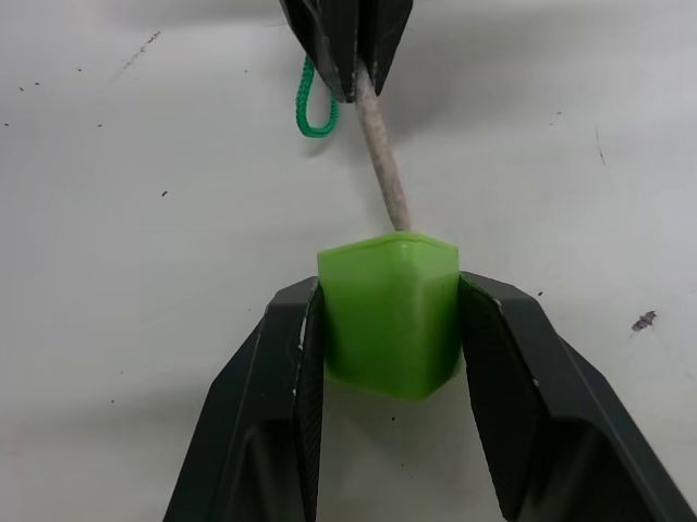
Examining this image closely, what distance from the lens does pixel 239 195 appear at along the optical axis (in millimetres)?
106

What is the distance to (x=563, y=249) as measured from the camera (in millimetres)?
103

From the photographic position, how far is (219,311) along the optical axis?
0.098 metres

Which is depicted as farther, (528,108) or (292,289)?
(528,108)

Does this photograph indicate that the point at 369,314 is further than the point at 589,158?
No

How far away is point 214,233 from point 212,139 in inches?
1.03

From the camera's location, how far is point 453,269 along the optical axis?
0.298ft

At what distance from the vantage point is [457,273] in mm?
92

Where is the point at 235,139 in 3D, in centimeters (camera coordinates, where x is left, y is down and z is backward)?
(2.9, -3.1, -11.1)

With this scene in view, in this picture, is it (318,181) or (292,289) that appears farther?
(318,181)

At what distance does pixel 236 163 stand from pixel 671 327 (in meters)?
0.112

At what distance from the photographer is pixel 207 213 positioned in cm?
10.5

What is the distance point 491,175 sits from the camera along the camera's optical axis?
0.357 ft

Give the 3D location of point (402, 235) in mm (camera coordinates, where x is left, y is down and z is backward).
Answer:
(-10, -4, -82)

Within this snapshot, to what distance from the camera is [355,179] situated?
108 millimetres

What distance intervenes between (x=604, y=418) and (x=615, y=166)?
3.09 inches

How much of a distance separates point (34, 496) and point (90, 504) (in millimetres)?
12
